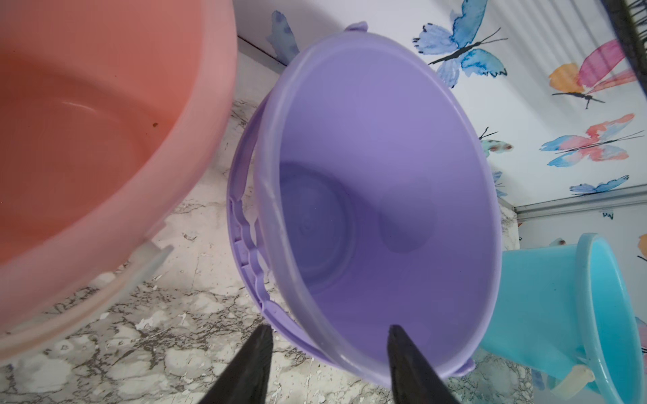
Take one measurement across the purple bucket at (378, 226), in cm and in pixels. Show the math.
Physical span ≈ 18.1 cm
Opposite edges: (337, 34), (387, 386)
Span in the image = √((387 - 337)² + (386 - 34)²) = 356 px
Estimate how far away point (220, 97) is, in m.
0.09
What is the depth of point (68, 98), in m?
0.20
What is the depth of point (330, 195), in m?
0.32
